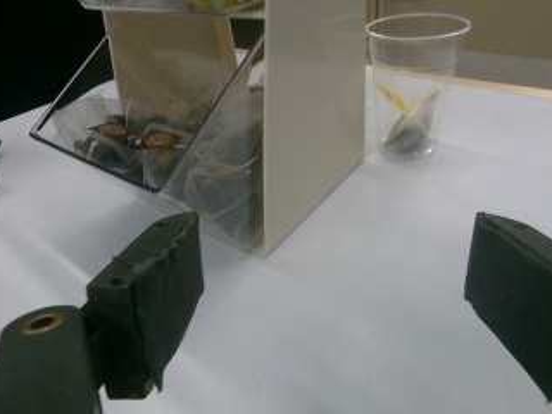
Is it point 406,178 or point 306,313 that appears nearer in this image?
point 306,313

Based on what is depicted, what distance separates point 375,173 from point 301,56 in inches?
4.71

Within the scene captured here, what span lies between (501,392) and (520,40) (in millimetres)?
1510

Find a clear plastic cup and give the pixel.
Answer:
[413, 81]

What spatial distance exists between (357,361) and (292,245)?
83mm

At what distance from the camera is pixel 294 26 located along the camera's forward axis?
0.596ft

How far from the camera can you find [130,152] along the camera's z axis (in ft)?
0.741

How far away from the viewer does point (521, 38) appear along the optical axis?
125.8 cm

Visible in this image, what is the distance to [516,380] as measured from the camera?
0.154m

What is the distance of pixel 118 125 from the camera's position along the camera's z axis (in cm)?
24.2

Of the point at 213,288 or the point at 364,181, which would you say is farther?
the point at 364,181

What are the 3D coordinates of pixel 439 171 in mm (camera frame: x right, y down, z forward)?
(122, -26, 272)

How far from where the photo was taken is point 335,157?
10.11 inches

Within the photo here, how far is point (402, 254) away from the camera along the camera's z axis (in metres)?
0.216

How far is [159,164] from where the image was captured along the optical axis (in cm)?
21.5

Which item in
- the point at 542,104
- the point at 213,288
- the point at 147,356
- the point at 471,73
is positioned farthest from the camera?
the point at 471,73

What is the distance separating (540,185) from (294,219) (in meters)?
0.173

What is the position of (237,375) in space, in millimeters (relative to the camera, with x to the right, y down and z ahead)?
(-18, 78, 174)
